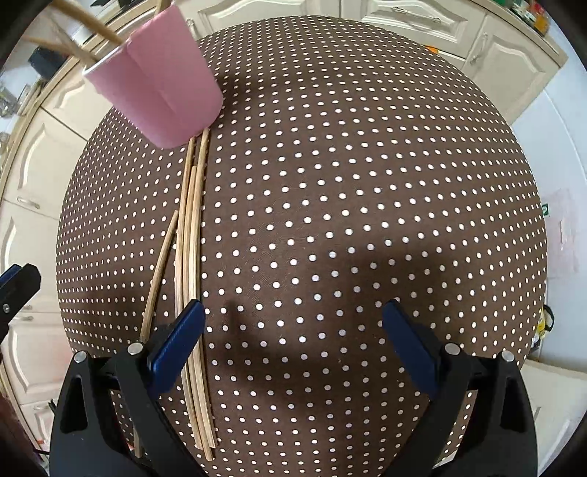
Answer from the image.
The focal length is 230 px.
Input: Of the two, point (263, 101) and point (408, 188), which is closest to the camera? Answer in a sentence.
Output: It's point (408, 188).
Input: For the log: distance between the pink cup at (160, 91) and the round table at (366, 183)? No need to be exact. Tell me briefly.
Output: ~152 mm
Input: Camera distance of the round table at (366, 183)? No need to be exact. Tell me briefly.
Output: Roughly 138 mm from the viewpoint.
Input: What's the z-distance of point (244, 181) from the camera? No need to be exact. Tell me briefly.
Output: 148 mm.
